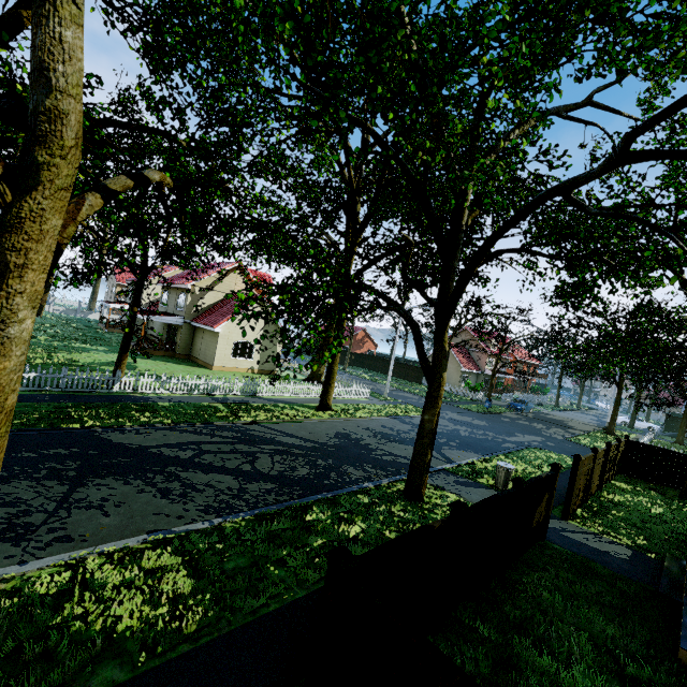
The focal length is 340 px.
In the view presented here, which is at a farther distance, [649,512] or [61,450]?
[649,512]

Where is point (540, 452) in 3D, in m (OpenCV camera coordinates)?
(12.33, 6.82, 21.50)

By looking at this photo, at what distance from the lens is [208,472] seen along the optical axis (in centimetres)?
1034

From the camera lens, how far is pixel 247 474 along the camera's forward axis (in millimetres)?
10695

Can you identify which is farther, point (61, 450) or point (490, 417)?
point (490, 417)

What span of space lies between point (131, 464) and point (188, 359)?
21.9 meters

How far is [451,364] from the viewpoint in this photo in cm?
4881

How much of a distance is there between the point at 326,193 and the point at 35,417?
18.7m

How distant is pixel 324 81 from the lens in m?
5.86

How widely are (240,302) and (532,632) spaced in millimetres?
8633

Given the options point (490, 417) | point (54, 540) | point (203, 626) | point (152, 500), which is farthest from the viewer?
point (490, 417)

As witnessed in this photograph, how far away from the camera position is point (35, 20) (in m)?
3.40

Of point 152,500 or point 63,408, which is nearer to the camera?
point 152,500

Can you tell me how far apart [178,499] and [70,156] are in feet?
25.5

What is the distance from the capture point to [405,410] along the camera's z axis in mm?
26609

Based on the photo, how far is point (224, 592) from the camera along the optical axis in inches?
233

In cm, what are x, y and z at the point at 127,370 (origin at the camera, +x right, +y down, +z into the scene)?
(-1327, 168, 2108)

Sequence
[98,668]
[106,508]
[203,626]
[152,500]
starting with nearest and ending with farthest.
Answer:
[98,668]
[203,626]
[106,508]
[152,500]

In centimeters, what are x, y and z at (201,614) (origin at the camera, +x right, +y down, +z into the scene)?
(-219, 418, 529)

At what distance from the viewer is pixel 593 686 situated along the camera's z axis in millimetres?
5043

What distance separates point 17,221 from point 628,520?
18.1 m

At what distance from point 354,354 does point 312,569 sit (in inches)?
1909

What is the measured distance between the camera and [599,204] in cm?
1312
